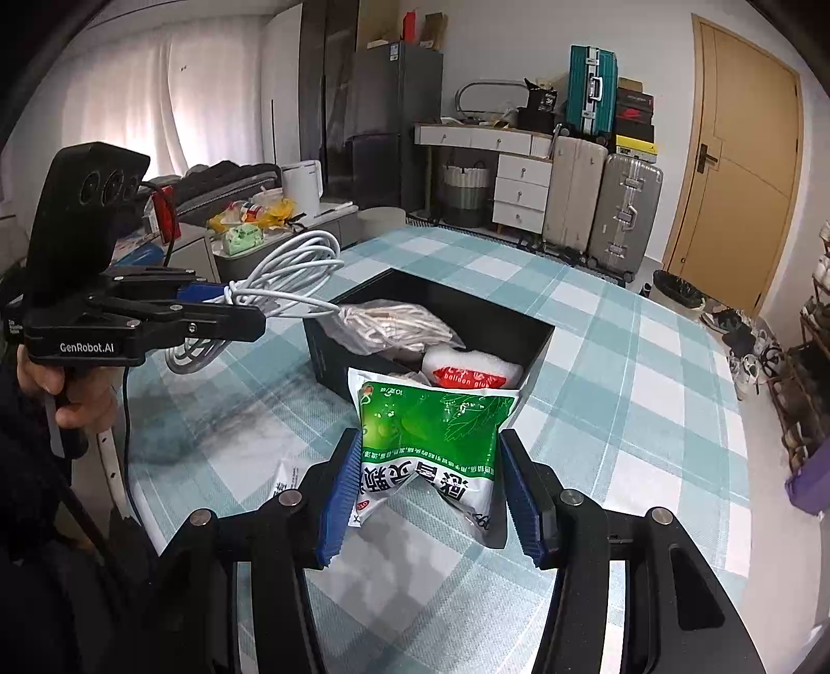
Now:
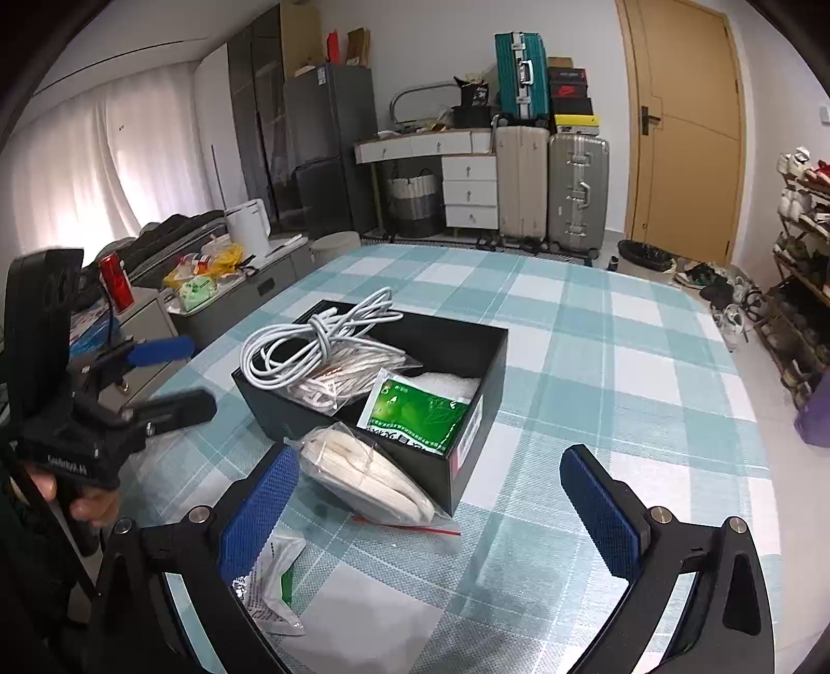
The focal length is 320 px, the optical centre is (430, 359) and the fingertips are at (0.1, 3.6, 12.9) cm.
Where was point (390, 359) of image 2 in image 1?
[440, 329]
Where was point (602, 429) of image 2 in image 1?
[614, 429]
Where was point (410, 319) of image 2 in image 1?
[466, 298]
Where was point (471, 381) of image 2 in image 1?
[513, 366]
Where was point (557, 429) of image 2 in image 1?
[576, 420]
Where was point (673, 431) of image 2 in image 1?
[672, 445]
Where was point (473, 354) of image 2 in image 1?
[517, 343]
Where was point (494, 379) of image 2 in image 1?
[535, 368]
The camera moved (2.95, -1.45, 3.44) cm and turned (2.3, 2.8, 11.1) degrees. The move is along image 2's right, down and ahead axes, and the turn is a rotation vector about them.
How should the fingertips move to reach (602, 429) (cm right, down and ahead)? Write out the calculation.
Same point in image 1: (614, 429)
Lens distortion: too large to triangulate
Depth ≈ 23.1 cm
Right of the camera ≈ 14.1 cm
Down from the camera ≈ 5.7 cm
From the fingertips = (right, down, depth) - fingertips = (14.1, 5.7, 23.1) - (0.1, 3.6, 12.9) = (14.0, 2.1, 10.2) cm
Would the fingertips close on that exact spot? no
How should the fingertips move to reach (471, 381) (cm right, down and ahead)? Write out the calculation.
Same point in image 1: (513, 366)
Lens distortion: too large to triangulate
Depth ≈ 25.7 cm
Right of the camera = (x - centre x) * depth / focal length = (471 - 430) * 25.7 / 320 = 3.3 cm
Down from the camera = (y - centre y) * depth / focal length = (381 - 359) * 25.7 / 320 = 1.8 cm
From the fingertips = (right, down, depth) - fingertips = (3.3, 1.8, 25.7) - (0.1, 3.6, 12.9) = (3.2, -1.8, 12.8) cm
Would the fingertips close on that exact spot? no
